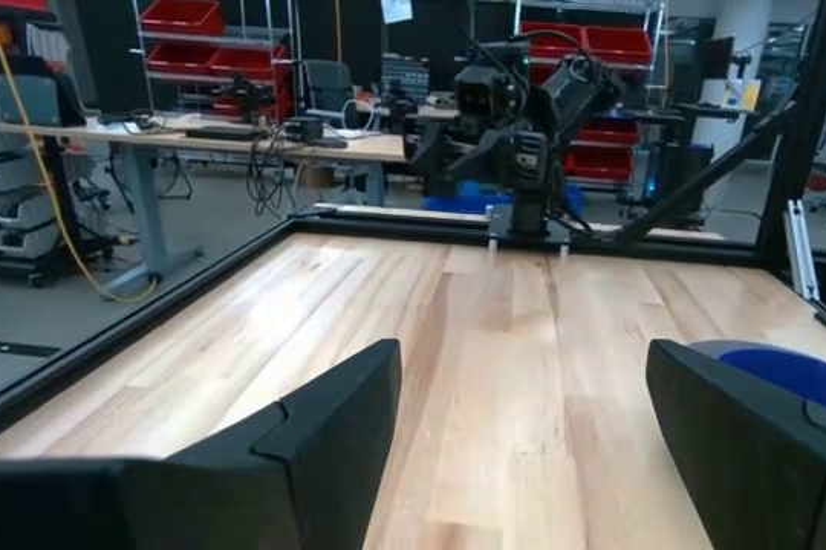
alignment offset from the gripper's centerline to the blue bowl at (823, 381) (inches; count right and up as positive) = (9.2, -5.2)
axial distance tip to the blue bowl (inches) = 8.3
